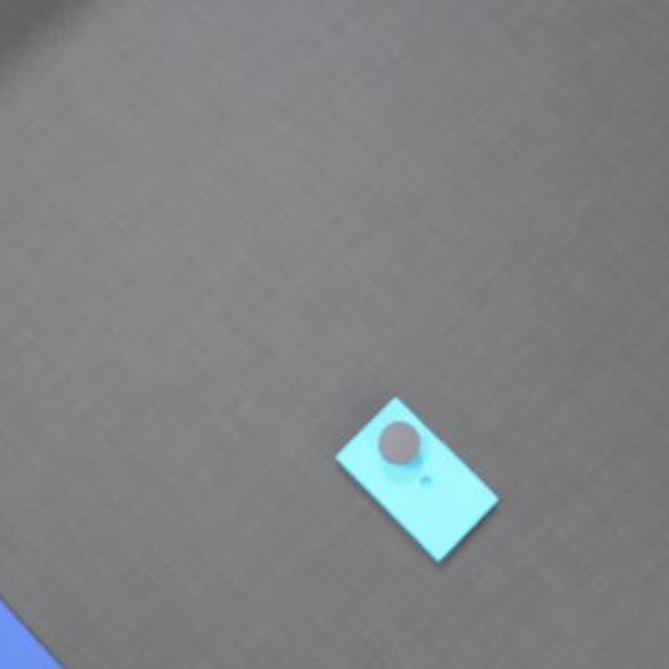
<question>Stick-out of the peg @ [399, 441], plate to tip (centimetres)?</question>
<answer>1.4 centimetres</answer>
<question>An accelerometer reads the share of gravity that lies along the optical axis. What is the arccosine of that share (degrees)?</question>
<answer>12°</answer>
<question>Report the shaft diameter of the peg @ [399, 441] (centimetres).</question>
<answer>2.1 centimetres</answer>
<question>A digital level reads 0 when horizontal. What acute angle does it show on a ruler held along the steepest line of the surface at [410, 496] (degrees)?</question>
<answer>1°</answer>
